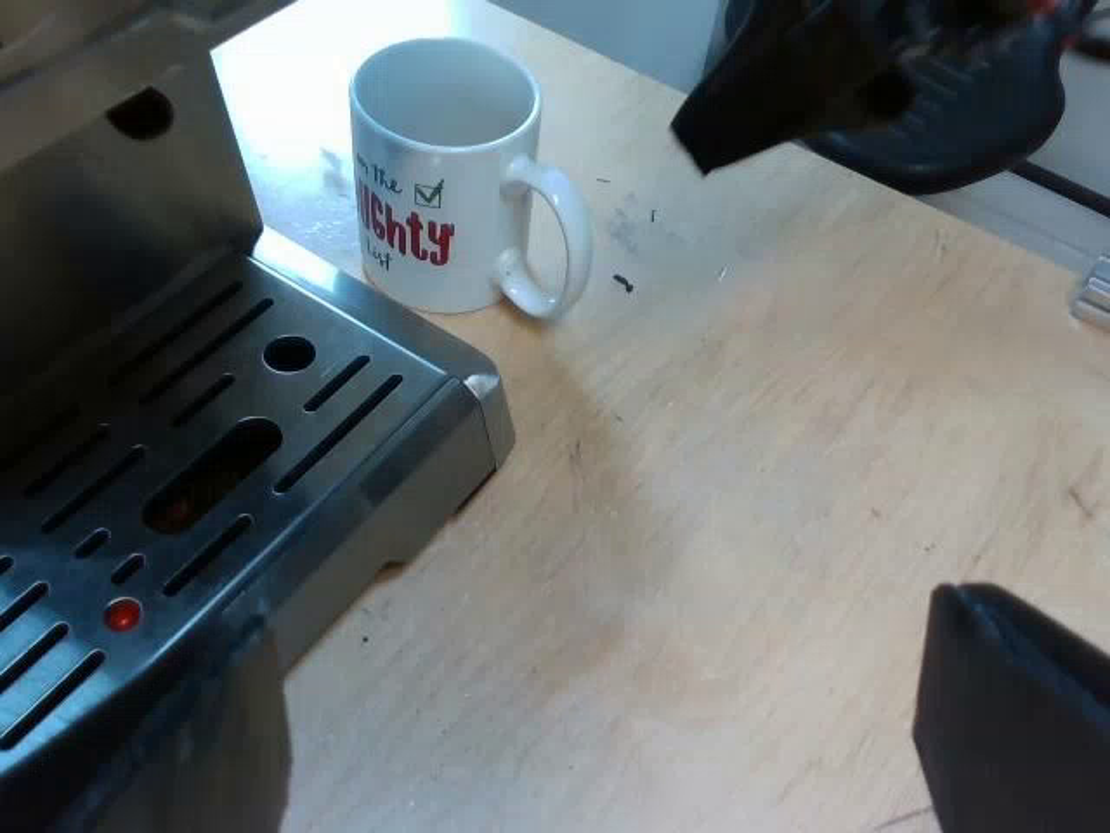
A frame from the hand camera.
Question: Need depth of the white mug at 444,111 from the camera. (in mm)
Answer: 486 millimetres

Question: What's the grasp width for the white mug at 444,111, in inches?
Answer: 3.5 inches

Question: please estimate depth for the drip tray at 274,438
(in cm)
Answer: 37.4 centimetres

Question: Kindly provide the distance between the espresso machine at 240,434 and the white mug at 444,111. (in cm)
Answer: 19.8 centimetres

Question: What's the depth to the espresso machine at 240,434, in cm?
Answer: 37.1 centimetres

